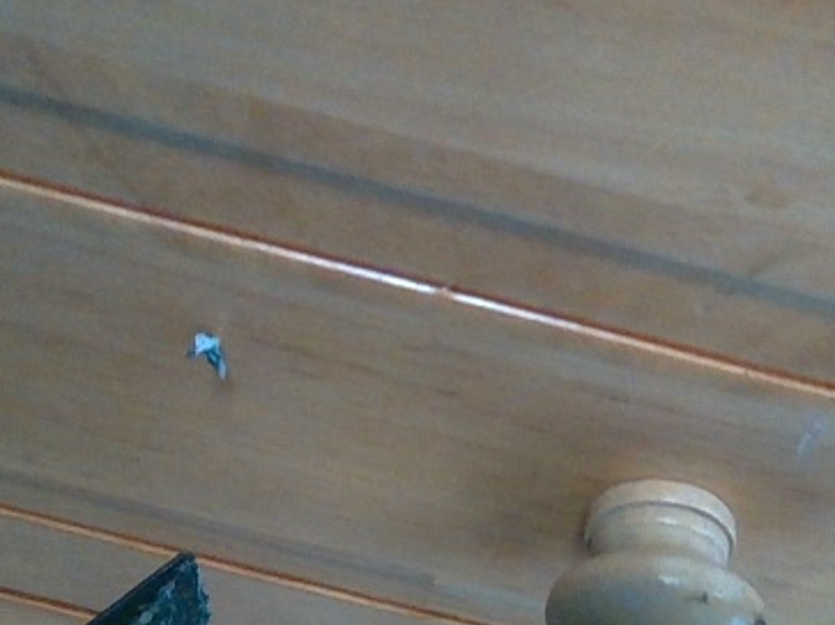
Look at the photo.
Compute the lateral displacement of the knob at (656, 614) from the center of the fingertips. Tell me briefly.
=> For the knob at (656, 614): 1.0 centimetres to the right.
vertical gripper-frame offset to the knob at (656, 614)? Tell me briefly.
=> It's 0.4 centimetres down.
